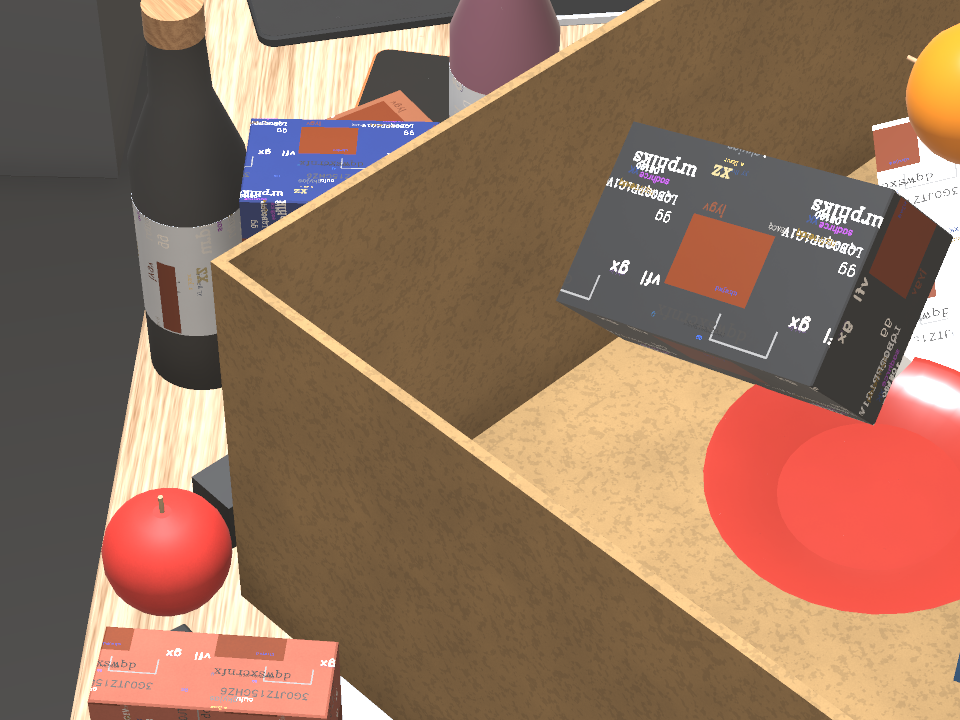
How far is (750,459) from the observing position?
3.602 feet

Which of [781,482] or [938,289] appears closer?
[781,482]

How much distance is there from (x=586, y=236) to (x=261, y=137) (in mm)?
167

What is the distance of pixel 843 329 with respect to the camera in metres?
1.039

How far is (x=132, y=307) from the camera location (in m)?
2.265

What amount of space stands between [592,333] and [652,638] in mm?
392

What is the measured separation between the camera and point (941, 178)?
125.6 centimetres

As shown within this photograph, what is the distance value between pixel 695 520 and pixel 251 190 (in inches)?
11.12

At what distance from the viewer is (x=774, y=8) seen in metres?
1.245

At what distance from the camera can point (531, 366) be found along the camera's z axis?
125.2cm

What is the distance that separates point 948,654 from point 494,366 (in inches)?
10.65

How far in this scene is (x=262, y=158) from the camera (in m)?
1.147

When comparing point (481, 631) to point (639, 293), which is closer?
point (481, 631)

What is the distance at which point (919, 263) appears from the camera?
3.504 ft

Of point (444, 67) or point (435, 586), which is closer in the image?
point (435, 586)

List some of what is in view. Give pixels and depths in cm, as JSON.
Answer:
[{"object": "bottle", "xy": [183, 193], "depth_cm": 118.1}]

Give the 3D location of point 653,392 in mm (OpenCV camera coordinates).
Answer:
(93, 17, 1274)

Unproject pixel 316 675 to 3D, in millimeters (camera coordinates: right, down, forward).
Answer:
(-64, 124, 934)
